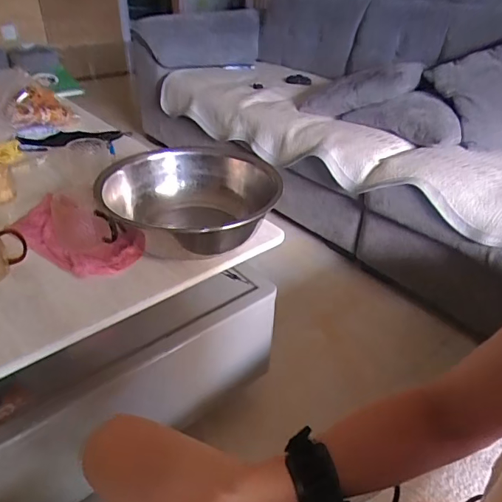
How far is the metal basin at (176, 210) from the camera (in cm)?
79.7
